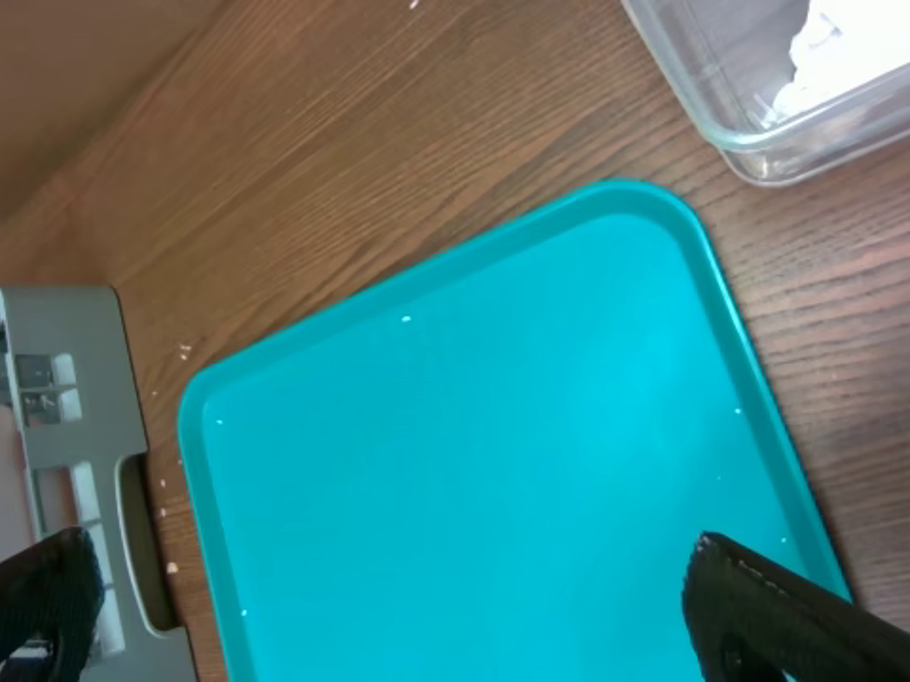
<question>how do i move the hand so it points straight at the napkin at 850,40, left/right and up/down
Give it in centimetres. Roughly is fine. Leave out the unit. Use signs: + is right and up.</question>
<answer>(18, 8)</answer>
<question>how far do I still have to push forward to be even with the napkin at 850,40
Give it in centimetres. Roughly is fine. Leave out the unit.</question>
<answer>20</answer>
